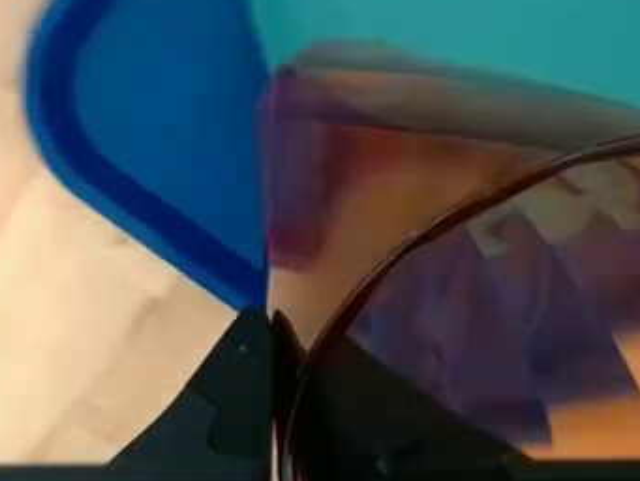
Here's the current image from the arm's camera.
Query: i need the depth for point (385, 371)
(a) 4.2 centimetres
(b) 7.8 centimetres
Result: b
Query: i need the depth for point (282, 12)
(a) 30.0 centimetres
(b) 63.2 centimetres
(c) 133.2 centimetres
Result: a
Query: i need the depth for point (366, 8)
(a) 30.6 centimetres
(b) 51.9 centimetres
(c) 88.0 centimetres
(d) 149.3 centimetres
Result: a
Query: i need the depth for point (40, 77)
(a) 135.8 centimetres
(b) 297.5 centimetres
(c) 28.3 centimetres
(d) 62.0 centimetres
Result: c
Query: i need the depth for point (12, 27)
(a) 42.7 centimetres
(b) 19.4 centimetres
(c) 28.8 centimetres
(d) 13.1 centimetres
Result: c
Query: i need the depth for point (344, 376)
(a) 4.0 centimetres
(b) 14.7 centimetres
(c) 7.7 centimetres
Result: c
